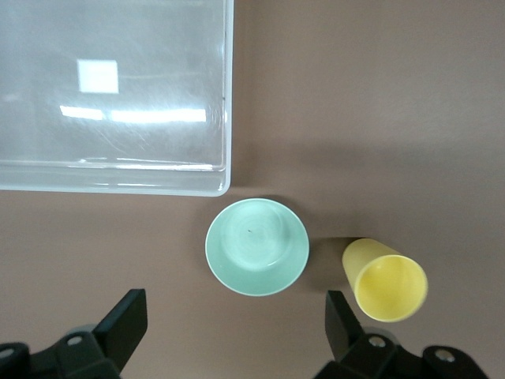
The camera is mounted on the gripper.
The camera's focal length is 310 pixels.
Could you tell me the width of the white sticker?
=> 45mm, roughly.
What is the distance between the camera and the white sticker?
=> Estimated at 356mm.
